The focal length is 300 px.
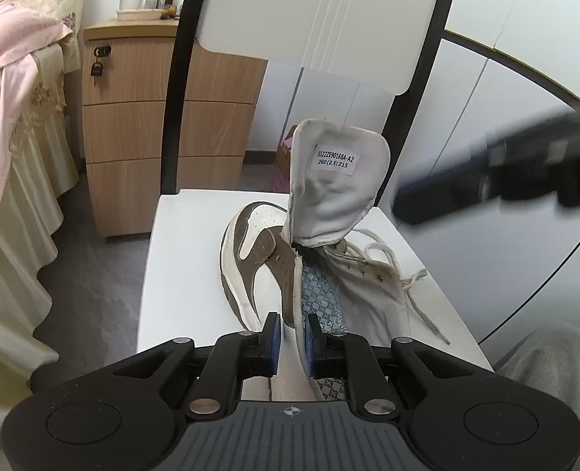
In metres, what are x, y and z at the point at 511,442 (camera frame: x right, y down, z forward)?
(0.045, 0.041, 0.036)

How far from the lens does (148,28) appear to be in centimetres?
42.0

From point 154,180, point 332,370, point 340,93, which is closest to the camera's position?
point 332,370

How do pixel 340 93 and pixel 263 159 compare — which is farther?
pixel 263 159

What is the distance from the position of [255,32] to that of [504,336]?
65.9 centimetres

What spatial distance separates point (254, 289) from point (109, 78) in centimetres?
54.8

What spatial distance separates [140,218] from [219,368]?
0.768 m

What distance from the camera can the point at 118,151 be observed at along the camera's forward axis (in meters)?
0.581

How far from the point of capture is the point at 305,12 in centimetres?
28.0

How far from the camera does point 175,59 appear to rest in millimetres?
269

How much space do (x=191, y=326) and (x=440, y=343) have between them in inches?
10.44

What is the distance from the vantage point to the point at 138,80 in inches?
19.41

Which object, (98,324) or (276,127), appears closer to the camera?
(98,324)

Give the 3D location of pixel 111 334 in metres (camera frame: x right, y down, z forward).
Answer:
(-0.412, 0.223, 0.568)

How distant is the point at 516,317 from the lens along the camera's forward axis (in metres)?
0.433

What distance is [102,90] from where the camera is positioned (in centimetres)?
46.6

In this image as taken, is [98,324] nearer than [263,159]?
Yes

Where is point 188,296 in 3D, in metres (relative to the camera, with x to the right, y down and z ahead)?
(-0.094, 0.056, 0.260)

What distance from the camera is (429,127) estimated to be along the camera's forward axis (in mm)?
604

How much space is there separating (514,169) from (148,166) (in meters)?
0.789

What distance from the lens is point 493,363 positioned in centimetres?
47.0

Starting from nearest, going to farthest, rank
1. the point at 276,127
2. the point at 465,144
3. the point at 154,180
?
1. the point at 465,144
2. the point at 154,180
3. the point at 276,127

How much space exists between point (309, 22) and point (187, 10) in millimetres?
142
